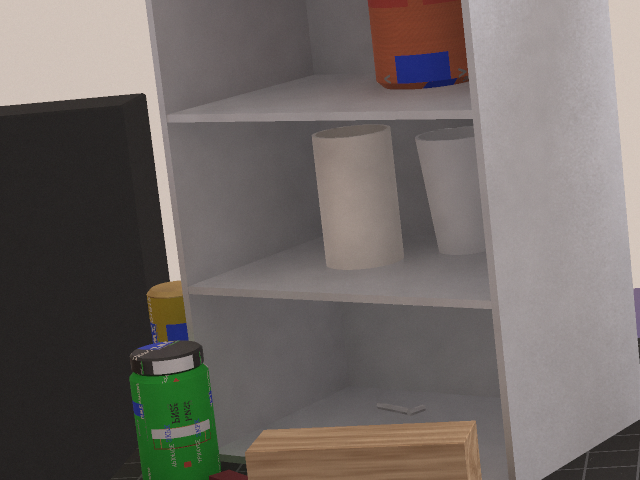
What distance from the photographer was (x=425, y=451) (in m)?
1.569

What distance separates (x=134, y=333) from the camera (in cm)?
350.6

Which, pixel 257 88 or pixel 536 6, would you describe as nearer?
pixel 536 6

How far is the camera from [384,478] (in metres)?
1.581

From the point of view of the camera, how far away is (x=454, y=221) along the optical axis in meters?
1.784

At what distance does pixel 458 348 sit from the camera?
1899mm

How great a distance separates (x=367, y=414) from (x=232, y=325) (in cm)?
14.8

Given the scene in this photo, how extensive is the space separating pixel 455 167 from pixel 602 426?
0.805ft

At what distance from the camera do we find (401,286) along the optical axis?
5.569 feet

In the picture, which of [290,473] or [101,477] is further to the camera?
[101,477]

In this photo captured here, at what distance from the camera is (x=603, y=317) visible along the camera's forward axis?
1741 mm

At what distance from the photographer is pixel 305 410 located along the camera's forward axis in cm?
191.6

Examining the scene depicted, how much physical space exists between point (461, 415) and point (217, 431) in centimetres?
21.2

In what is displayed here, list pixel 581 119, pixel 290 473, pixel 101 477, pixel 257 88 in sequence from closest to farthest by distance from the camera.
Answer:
1. pixel 290 473
2. pixel 581 119
3. pixel 257 88
4. pixel 101 477

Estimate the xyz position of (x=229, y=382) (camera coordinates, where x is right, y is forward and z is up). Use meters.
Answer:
(-0.078, 1.838, -0.123)

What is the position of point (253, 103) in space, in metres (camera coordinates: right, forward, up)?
(-0.055, 1.771, 0.114)

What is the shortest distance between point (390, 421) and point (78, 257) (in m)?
1.713

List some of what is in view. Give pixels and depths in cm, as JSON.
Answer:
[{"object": "cup", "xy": [453, 188], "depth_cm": 177.5}]
